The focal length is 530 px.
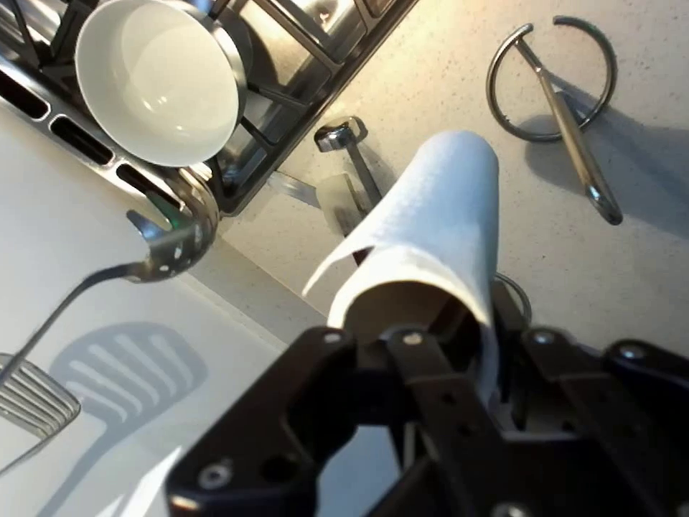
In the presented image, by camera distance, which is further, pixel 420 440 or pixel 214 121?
pixel 214 121

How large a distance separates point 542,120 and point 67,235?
1.880 feet

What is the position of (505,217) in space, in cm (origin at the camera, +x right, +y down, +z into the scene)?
(21.3, -5.4, 68.6)

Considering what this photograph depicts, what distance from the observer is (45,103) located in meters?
0.654

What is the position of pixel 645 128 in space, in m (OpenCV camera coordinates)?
(0.346, -0.149, 0.588)

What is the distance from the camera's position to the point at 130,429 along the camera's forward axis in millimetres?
561

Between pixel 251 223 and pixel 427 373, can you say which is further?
pixel 251 223

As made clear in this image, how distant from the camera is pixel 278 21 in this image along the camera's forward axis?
0.561 metres

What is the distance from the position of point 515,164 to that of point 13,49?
61.7 cm

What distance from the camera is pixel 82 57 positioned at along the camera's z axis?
1.854ft

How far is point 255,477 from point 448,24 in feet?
1.896

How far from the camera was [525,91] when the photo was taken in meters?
0.593

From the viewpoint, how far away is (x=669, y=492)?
2.77 inches

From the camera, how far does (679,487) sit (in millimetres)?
71

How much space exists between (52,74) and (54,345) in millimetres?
324

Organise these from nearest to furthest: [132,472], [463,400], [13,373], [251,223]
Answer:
1. [463,400]
2. [13,373]
3. [132,472]
4. [251,223]

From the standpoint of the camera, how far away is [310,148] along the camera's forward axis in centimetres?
67.5
